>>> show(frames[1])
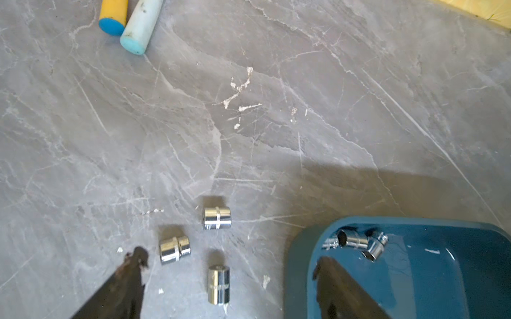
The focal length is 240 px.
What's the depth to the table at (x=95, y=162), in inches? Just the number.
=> 8.3
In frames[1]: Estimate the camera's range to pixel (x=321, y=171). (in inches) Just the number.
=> 11.5
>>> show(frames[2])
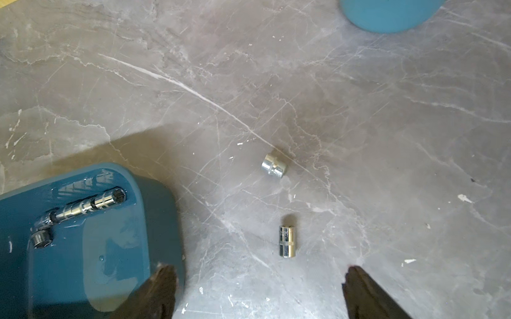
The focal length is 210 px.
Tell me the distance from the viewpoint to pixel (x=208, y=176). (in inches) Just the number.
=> 9.5
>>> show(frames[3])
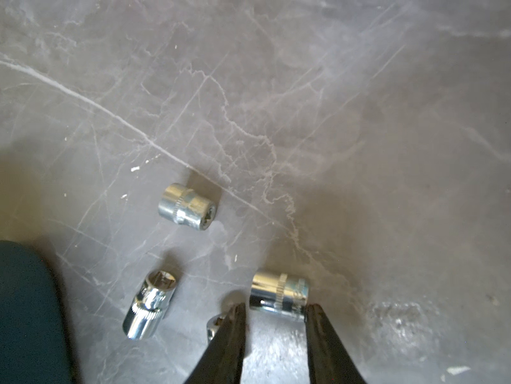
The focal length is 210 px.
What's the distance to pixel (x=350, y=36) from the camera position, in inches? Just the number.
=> 4.0
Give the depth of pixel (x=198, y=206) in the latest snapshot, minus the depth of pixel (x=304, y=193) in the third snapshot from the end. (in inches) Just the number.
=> -6.8
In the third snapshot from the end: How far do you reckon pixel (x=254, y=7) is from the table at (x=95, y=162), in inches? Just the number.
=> 10.0
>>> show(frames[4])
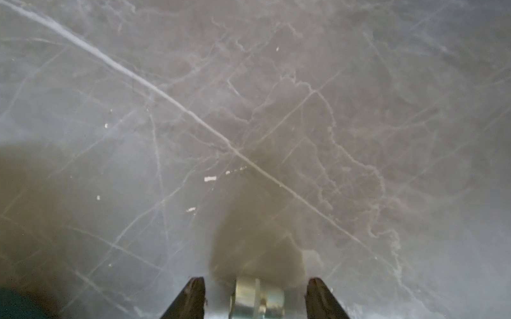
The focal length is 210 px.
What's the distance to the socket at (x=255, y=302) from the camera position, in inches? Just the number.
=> 4.1
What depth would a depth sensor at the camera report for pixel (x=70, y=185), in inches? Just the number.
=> 4.2
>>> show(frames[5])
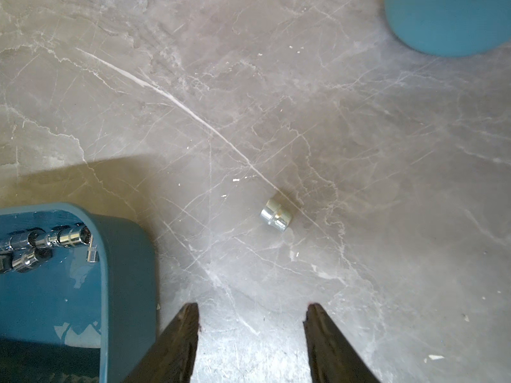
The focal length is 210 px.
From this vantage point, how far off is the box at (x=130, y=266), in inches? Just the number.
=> 6.4
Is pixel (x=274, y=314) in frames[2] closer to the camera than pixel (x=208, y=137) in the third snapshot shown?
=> No.
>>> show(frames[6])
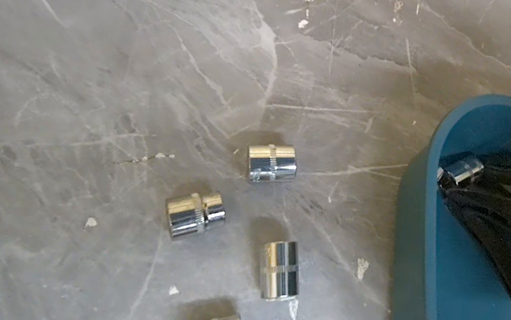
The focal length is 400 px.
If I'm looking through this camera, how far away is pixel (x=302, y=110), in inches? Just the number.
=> 9.5
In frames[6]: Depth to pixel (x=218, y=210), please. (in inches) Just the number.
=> 8.2
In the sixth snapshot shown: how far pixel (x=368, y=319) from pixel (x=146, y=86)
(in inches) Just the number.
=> 6.7
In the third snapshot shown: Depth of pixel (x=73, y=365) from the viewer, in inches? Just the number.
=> 5.8
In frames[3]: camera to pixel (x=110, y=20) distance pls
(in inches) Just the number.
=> 5.7
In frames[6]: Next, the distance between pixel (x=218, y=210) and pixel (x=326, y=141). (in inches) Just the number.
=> 2.9
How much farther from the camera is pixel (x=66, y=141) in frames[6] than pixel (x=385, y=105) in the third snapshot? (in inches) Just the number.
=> 5.1
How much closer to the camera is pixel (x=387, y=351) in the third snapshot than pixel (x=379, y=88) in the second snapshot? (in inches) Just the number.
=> 4.7
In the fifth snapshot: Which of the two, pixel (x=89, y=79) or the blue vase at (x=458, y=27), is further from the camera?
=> pixel (x=89, y=79)
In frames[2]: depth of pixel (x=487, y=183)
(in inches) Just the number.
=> 7.2
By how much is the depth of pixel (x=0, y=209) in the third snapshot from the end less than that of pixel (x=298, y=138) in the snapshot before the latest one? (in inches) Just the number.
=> 3.4
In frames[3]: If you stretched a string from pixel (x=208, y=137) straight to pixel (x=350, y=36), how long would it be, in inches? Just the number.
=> 3.4
